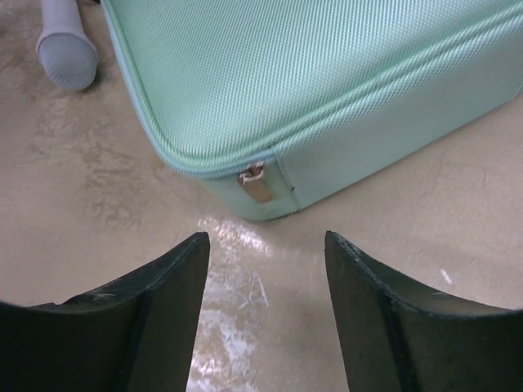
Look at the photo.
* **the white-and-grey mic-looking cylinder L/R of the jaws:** left
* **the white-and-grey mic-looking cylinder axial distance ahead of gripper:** 19.8 centimeters
